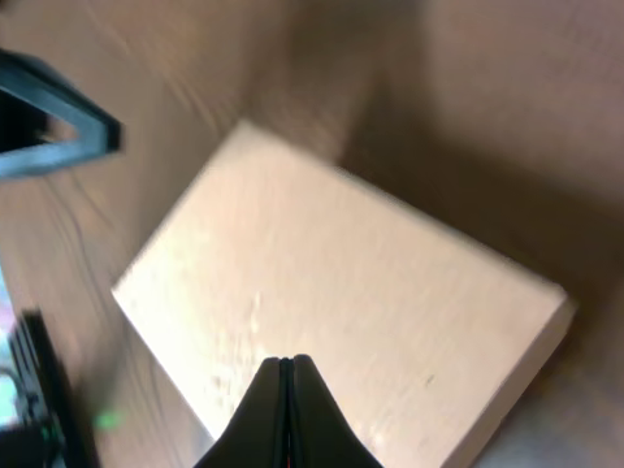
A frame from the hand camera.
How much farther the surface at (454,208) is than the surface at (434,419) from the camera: 11.5 centimetres.
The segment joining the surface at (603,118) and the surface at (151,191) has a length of 42.8 centimetres.
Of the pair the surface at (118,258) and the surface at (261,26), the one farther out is the surface at (118,258).
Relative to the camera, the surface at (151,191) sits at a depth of 48.6 centimetres.
